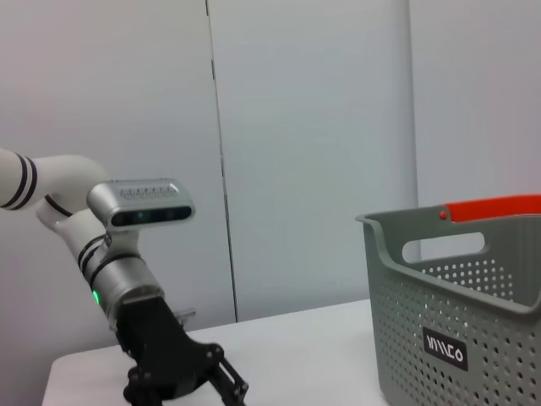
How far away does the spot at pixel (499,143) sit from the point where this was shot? About 0.735 m.
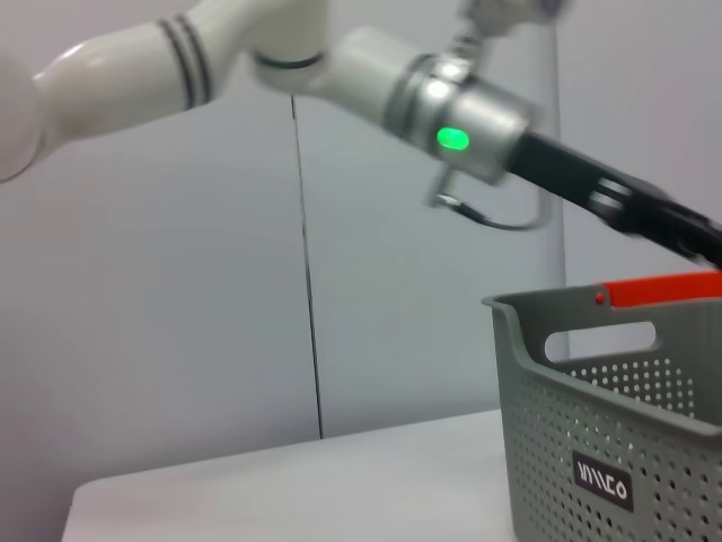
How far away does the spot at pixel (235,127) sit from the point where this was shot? About 0.841 m.
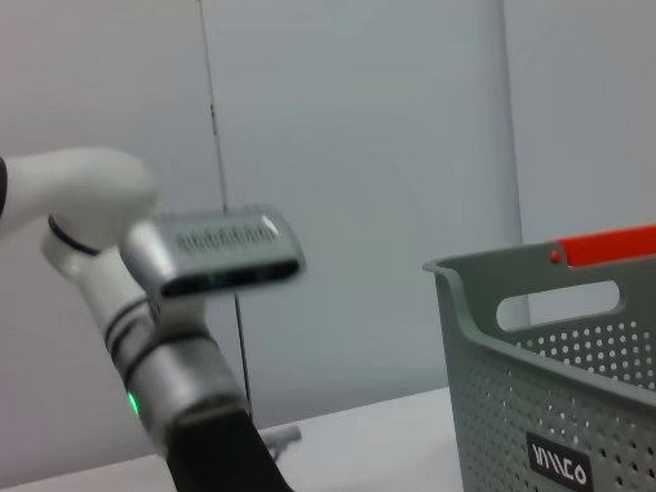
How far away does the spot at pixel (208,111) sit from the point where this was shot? About 0.856 m.
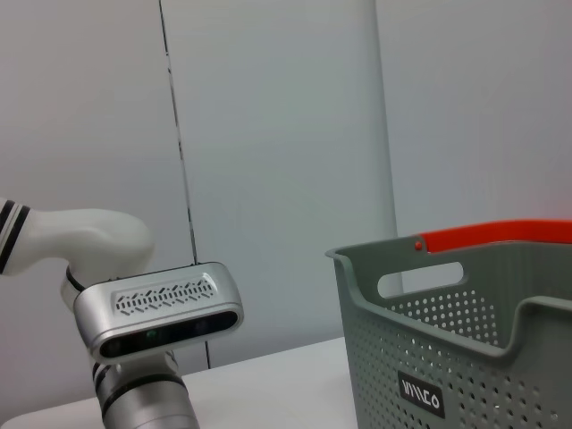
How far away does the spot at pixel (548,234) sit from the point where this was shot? About 0.595 m.
